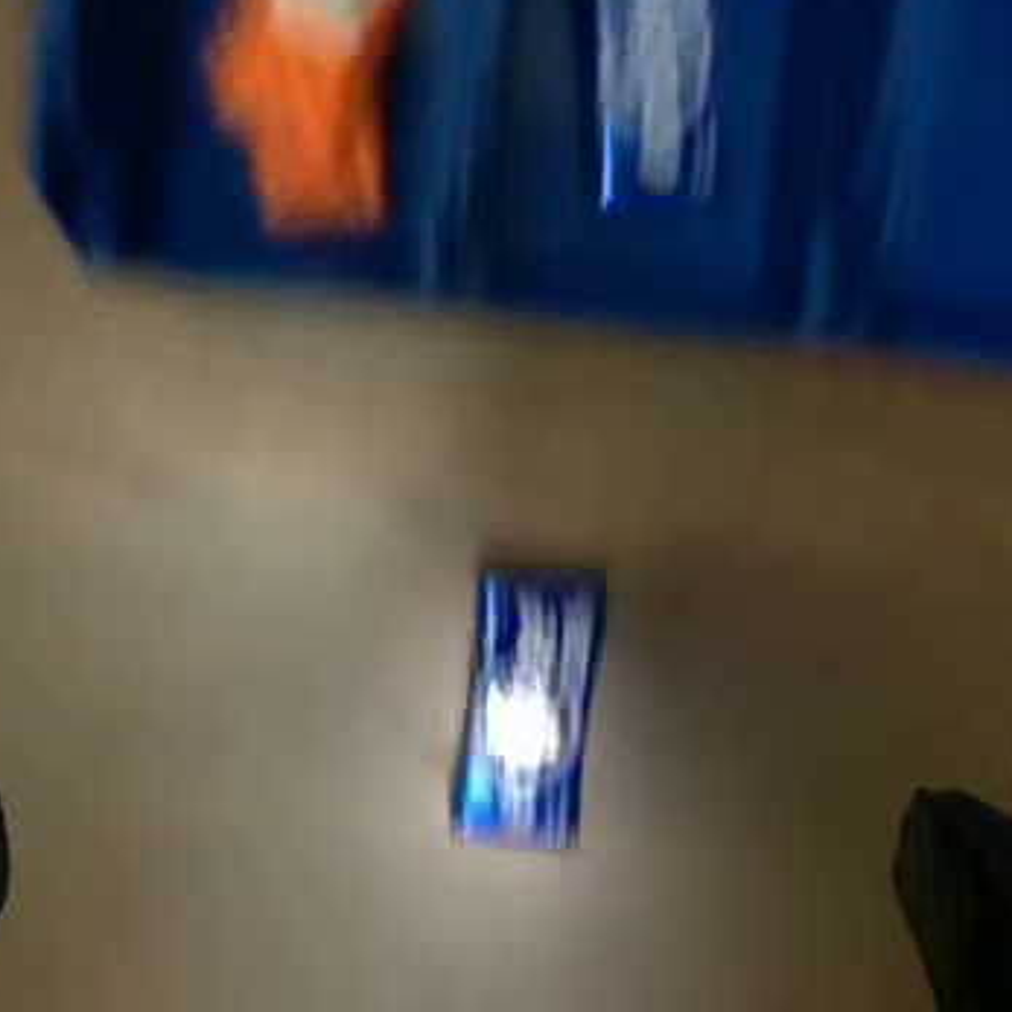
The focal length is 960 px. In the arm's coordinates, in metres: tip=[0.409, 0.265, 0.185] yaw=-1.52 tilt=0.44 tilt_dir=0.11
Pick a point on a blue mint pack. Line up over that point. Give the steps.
Blue mint pack: pixel (540, 602)
Where the gripper would land: (488, 562)
Error right in the image ≈ 0.015 m
Error up in the image ≈ -0.008 m
Image right, in the arm's axes = (cos(yaw), sin(yaw)) = (cos(-1.52), sin(-1.52)) = (0.051, -0.999)
Image up, in the arm's axes = (-sin(yaw), cos(yaw)) = (0.999, 0.051)
Move = error right · image right + error up · image up = 0.015 · (0.051, -0.999) + (-0.008) · (0.999, 0.051) = (-0.007, -0.015) m
Target = tip + move = (0.409, 0.265) + (-0.007, -0.015) = (0.402, 0.250) m
Length of the move = √((-0.007)² + (-0.015)²) = 0.017 m
Lined up before moving (within 0.02 m)? 0.017 < 0.02, so yes
